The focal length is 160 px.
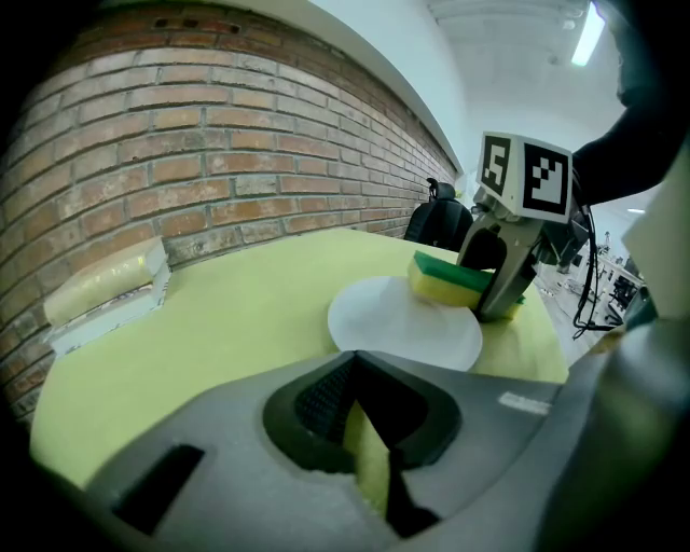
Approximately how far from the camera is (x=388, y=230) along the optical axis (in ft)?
2.972

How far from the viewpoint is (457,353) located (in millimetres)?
113

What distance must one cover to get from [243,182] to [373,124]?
2.002 feet

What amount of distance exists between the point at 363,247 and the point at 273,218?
259 mm

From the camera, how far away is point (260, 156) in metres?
0.323

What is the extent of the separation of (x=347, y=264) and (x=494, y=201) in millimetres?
235

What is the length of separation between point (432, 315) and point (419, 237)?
0.577 m

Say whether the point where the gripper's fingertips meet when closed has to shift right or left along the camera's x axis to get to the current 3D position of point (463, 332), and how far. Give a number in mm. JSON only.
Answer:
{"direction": "right", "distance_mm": 101}

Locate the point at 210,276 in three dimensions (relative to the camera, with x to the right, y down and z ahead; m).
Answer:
(-0.249, 0.004, 0.242)

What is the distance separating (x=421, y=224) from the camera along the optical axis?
65.9 centimetres

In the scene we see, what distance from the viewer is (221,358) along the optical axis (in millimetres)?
111

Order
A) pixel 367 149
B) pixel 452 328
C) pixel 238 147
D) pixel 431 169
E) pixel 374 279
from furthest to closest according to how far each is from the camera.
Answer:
pixel 431 169 → pixel 367 149 → pixel 238 147 → pixel 374 279 → pixel 452 328

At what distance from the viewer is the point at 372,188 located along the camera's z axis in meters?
0.687

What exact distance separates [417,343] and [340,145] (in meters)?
0.630

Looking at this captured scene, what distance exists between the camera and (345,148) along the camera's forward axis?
50.2 centimetres

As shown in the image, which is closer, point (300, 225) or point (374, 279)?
point (374, 279)

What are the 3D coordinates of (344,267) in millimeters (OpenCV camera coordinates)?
(-8, -12, 281)

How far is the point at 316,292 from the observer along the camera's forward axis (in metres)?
0.211

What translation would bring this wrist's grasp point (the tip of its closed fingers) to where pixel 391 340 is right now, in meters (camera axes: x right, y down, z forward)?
(0.029, 0.003, 0.023)

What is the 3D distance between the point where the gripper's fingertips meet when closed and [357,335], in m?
0.025

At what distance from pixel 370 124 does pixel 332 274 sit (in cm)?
70.6

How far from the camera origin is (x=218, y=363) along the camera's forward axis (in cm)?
10.6

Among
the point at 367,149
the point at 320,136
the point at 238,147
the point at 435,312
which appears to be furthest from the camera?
the point at 367,149

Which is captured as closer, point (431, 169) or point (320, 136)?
point (320, 136)

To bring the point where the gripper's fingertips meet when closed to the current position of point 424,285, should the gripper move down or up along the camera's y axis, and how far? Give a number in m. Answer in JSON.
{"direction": "up", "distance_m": 0.042}

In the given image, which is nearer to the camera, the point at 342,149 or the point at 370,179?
the point at 342,149

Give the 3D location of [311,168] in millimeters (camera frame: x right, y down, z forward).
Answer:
(-116, -323, 439)
